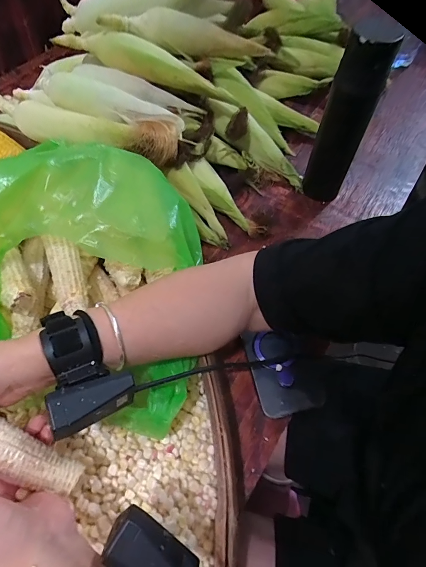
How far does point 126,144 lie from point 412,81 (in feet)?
2.454

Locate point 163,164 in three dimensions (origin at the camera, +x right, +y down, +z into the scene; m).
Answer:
(-0.072, -0.173, 0.472)

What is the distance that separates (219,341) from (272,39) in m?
0.637

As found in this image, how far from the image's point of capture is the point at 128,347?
29.9cm

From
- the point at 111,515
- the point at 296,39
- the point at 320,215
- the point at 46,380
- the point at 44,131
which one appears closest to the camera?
the point at 46,380

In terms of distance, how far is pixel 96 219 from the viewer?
322mm

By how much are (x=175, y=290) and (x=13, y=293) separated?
165 millimetres

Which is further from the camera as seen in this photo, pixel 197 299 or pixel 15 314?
pixel 15 314

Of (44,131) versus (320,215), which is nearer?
(44,131)

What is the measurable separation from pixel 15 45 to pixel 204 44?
20.79 inches

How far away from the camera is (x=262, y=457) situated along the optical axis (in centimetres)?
36.8

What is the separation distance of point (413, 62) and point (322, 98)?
301 millimetres

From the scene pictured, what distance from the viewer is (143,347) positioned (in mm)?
302

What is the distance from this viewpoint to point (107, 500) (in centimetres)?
32.2

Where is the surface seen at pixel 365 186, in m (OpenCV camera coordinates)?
(0.279, -0.178, 0.596)

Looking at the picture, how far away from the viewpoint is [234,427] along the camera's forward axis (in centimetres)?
37.8

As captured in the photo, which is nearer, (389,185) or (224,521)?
(224,521)

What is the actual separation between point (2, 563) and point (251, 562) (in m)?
0.257

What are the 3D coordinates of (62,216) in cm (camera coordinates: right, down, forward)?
(-14.8, -6.6, 32.1)

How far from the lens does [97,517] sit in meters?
0.318

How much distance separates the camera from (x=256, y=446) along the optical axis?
372 mm

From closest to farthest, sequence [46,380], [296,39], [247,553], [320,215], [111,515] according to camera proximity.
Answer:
1. [46,380]
2. [111,515]
3. [247,553]
4. [320,215]
5. [296,39]

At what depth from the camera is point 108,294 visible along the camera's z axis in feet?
1.241
